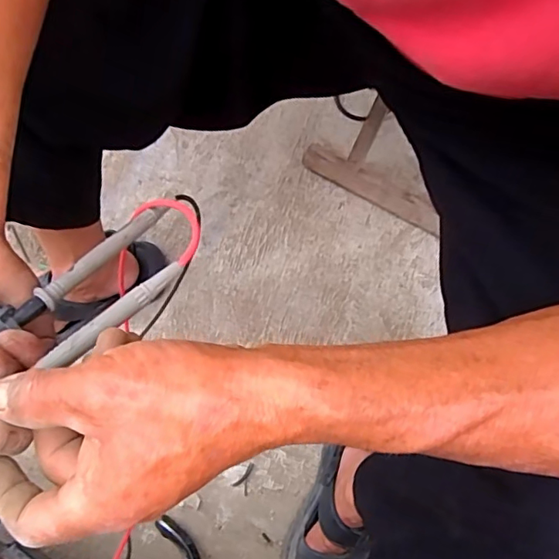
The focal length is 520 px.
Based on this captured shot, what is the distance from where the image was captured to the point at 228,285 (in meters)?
0.80

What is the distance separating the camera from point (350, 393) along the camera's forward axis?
0.21 metres

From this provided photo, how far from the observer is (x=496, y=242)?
388mm

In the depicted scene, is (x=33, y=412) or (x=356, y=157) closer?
(x=33, y=412)

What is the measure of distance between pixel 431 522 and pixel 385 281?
1.447 feet

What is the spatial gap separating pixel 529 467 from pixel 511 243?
0.621 ft

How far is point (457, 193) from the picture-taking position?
1.374 feet

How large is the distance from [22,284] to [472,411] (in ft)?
0.77

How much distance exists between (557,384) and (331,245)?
0.60 metres

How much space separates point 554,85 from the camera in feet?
0.87

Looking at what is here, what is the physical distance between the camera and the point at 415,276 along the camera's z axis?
807mm

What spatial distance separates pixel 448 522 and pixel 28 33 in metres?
0.44

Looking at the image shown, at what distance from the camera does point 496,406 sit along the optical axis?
8.56 inches

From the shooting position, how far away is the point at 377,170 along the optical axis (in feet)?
2.78

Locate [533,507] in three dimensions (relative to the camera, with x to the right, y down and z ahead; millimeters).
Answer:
(149, 137, 297)

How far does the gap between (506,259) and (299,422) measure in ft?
0.78

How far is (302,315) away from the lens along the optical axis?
2.577ft

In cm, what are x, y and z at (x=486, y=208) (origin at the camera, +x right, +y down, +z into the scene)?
(14.8, -4.6, 40.1)

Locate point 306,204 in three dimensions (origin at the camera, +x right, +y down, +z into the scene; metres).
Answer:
(0.039, -0.104, 0.833)
